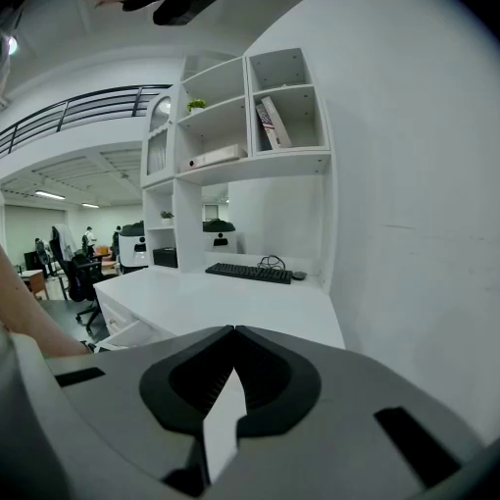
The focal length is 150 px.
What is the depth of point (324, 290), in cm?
54.5
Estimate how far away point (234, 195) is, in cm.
174.9
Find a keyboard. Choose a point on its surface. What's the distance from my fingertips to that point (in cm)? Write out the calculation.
Where the fingertips would meet: at (225, 326), depth ≈ 10.7 cm
Keyboard: at (222, 269), depth ≈ 79.7 cm
Ahead = object depth - fingertip depth = 79.7 - 10.7 = 69.0 cm
Right of the fingertips ≈ -6.4 cm
Down from the fingertips ≈ 1.4 cm
Straight-line distance = sqrt(ahead^2 + right^2 + down^2) = sqrt(69.0^2 + (-6.4)^2 + 1.4^2) = 69.3 cm
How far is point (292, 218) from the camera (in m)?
1.024
